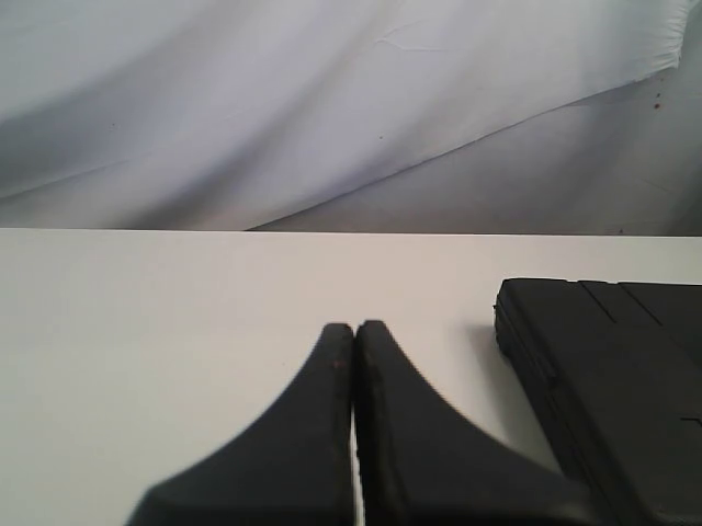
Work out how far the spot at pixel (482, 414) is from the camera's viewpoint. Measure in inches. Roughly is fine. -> approx. 16 in
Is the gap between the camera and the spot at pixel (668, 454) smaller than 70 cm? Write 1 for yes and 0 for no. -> 1
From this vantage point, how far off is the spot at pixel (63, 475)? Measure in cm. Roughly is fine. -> approx. 35 cm
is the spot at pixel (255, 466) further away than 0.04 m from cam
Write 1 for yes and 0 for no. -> 1
